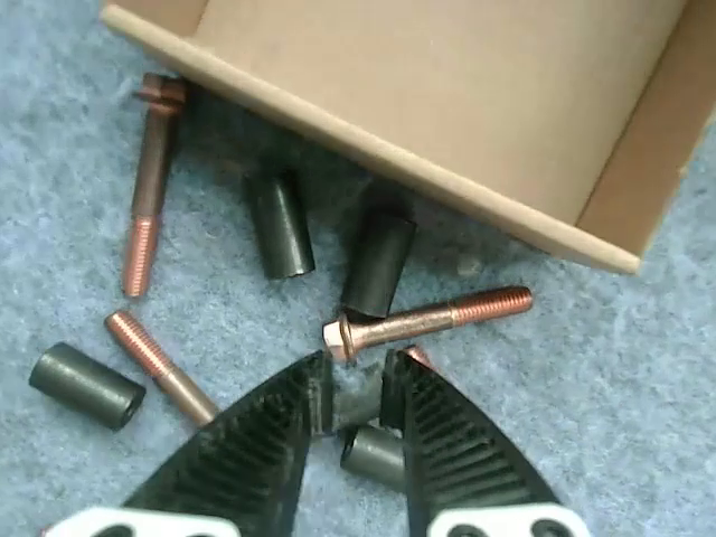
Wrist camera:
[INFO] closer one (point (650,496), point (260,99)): Point (260,99)
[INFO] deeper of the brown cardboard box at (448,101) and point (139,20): The brown cardboard box at (448,101)
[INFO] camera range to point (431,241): 0.181 m
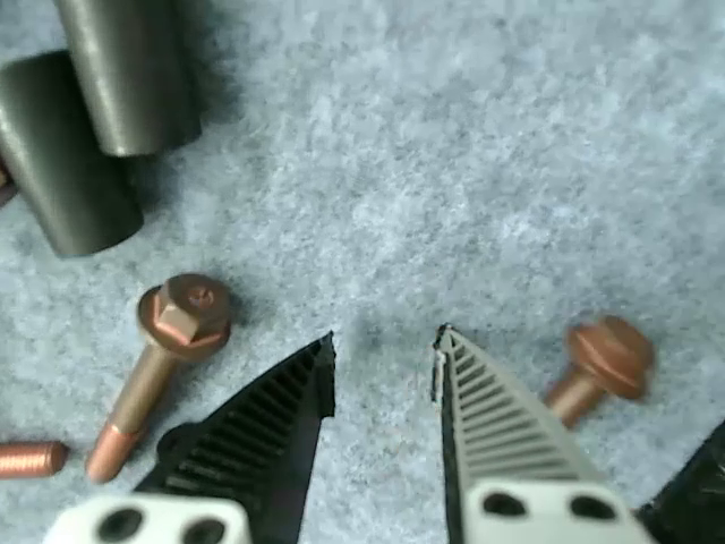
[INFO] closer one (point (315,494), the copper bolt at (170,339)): The copper bolt at (170,339)
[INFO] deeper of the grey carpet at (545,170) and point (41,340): Point (41,340)
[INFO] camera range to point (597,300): 0.118 m
